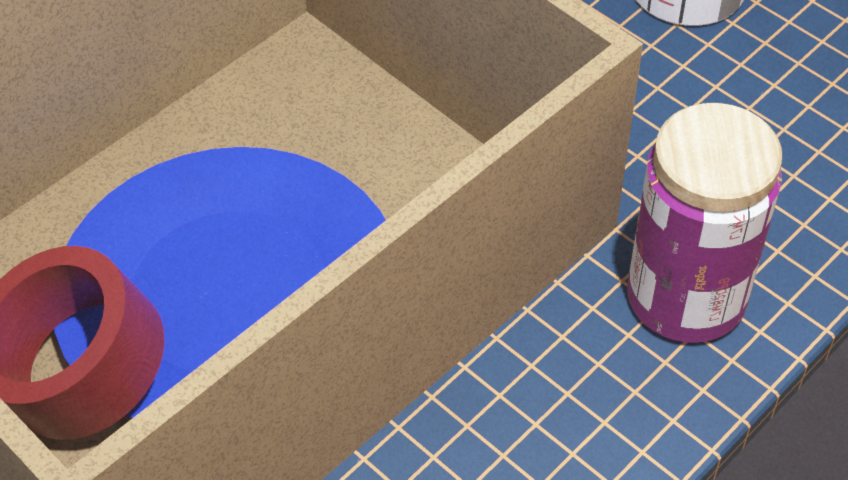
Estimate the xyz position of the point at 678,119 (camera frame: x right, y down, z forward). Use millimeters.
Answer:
(142, -67, 833)

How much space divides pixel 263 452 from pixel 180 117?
321 mm

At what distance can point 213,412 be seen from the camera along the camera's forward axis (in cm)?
72.5

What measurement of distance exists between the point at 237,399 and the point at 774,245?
1.301ft

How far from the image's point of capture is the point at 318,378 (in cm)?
78.6

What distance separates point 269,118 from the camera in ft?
3.374

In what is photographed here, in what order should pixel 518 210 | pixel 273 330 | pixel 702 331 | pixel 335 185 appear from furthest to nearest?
pixel 335 185
pixel 702 331
pixel 518 210
pixel 273 330

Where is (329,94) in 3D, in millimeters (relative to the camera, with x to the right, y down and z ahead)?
(-66, -101, 1041)

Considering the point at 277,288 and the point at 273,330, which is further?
the point at 277,288

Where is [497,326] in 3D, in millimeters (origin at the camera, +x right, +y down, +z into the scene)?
(45, 53, 924)

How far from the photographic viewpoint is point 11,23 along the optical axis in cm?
88.3

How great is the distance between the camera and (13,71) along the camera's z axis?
908 mm

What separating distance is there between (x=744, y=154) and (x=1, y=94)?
1.460 ft

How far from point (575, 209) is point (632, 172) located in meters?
0.109

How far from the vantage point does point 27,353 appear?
0.897 m

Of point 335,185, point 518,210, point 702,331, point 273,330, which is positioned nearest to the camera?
point 273,330

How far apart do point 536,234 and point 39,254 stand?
0.962ft

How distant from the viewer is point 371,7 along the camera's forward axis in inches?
39.93

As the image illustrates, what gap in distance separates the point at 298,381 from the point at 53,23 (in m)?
0.294

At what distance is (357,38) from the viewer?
1.056 m

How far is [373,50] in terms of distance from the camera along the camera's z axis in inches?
41.29

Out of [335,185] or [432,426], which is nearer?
[432,426]

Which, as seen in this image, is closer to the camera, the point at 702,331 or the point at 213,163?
the point at 702,331
